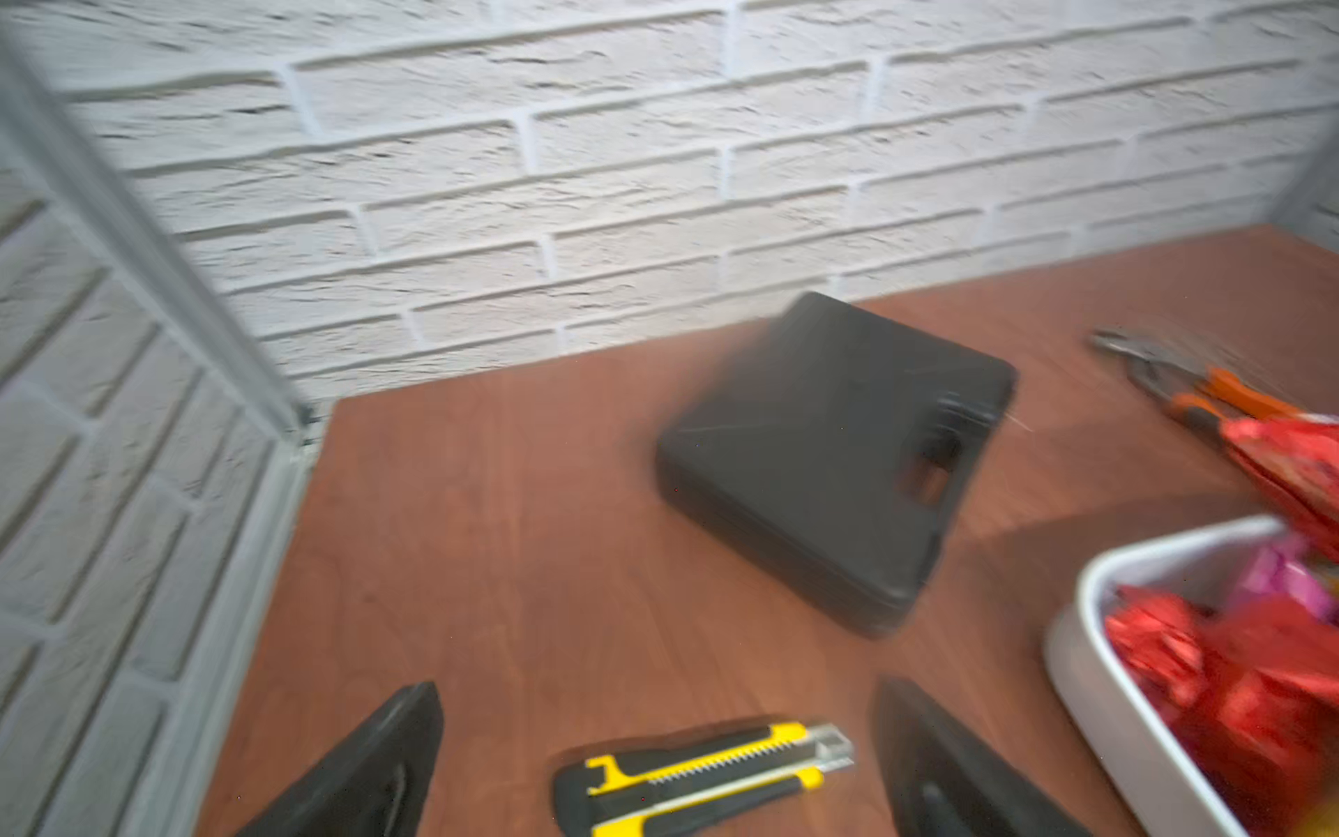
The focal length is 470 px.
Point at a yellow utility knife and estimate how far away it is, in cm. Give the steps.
Pixel: (644, 792)
Opposite edges: (555, 812), (853, 757)
Apparent span = sqrt((853 - 555)^2 + (812 - 757)^2) = 303 px
Physical span: about 16.4 cm
Depth = focal length * physical span / apparent span = 470 * 16.4 / 303 = 25.4 cm
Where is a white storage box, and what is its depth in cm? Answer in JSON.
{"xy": [1192, 562], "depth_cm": 26.5}
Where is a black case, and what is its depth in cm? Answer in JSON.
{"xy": [820, 460], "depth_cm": 31.8}
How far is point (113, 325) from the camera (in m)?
0.33
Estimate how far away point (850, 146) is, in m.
0.47
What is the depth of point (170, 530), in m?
0.35
